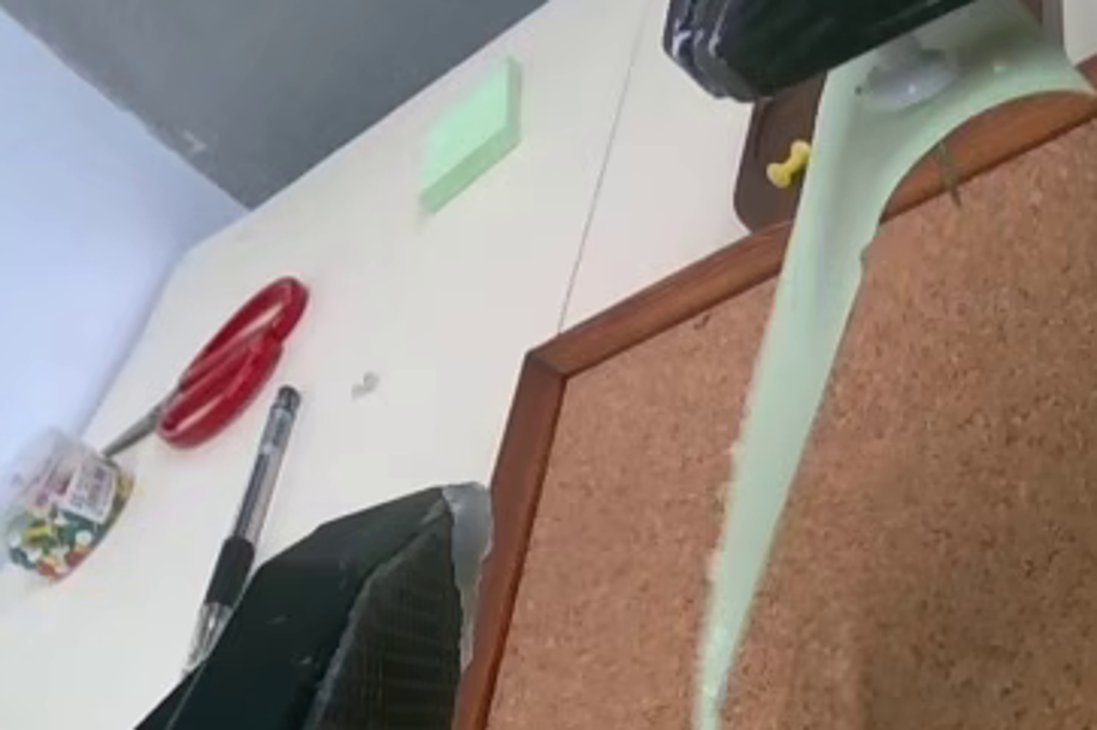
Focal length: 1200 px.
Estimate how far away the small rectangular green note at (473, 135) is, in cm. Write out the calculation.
Real size: about 6.1 cm
Edge pixels: (418, 191), (519, 91)
Size in pixels = sqrt((519 - 418)^2 + (191 - 91)^2) = 142 px
Depth = focal length * real size / size in pixels = 1200 * 6.1 / 142 = 51.5 cm
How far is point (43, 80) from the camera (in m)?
0.702
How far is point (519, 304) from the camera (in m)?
0.390
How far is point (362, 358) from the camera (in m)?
0.453
